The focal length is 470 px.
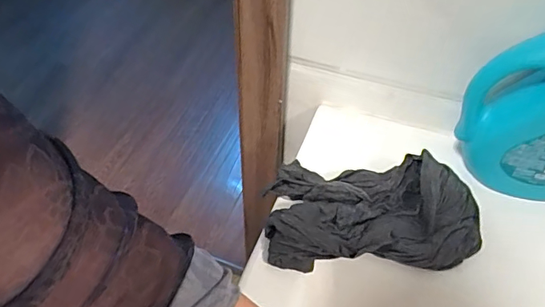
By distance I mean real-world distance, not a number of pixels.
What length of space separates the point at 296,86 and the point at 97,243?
1.318 feet

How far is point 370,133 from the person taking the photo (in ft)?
1.92

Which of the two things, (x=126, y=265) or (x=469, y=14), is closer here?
(x=126, y=265)

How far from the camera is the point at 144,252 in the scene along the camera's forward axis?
9.28 inches

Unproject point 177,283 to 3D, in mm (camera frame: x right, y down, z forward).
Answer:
(-49, 66, 238)

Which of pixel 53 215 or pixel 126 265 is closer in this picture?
pixel 53 215

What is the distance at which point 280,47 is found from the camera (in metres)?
0.53

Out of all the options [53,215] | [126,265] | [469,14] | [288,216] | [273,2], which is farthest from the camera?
[469,14]

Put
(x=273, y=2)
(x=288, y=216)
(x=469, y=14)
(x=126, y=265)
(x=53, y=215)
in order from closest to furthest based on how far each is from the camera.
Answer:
(x=53, y=215), (x=126, y=265), (x=288, y=216), (x=273, y=2), (x=469, y=14)

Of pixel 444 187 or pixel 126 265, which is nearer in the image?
pixel 126 265

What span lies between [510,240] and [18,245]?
45.4 cm

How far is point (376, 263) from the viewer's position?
435 millimetres

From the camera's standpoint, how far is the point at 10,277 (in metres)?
0.19

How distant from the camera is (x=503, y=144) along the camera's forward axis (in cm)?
45.7

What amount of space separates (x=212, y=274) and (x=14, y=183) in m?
0.11

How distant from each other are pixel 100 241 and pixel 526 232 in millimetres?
436

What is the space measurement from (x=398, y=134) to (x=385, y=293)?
210 mm

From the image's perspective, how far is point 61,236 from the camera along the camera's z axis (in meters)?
0.20

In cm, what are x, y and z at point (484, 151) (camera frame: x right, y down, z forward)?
(21.5, -0.2, 47.4)

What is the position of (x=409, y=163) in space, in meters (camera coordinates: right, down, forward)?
(0.139, 0.010, 0.470)

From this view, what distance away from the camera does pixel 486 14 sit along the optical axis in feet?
1.81

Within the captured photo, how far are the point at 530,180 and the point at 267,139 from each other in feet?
1.05

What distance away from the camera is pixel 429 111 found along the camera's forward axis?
1.782 ft
